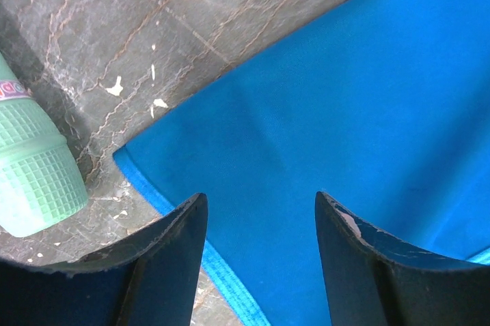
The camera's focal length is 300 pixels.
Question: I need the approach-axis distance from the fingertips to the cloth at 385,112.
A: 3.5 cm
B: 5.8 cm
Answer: B

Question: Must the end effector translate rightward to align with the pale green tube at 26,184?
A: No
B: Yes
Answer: A

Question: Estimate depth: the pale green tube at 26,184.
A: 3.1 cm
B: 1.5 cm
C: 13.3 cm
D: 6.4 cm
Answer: C

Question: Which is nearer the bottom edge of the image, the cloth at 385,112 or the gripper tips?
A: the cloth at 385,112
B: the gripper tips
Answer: B

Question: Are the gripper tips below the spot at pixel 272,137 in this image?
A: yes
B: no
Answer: A

